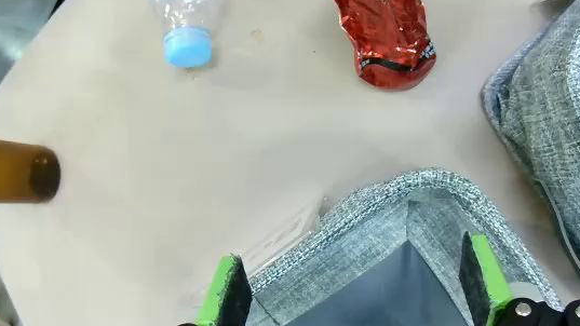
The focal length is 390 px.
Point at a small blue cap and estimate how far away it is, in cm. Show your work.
Location: (186, 44)
Opposite edges: (164, 47), (211, 47)
Apparent size = 211 - 164 = 47 px
Actual size ~ 3.2 cm
Distance = focal length * actual size / apparent size = 390 * 3.2 / 47 = 26.6 cm
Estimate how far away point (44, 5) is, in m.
0.776
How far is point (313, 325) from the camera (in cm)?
23.4
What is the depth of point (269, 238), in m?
0.255
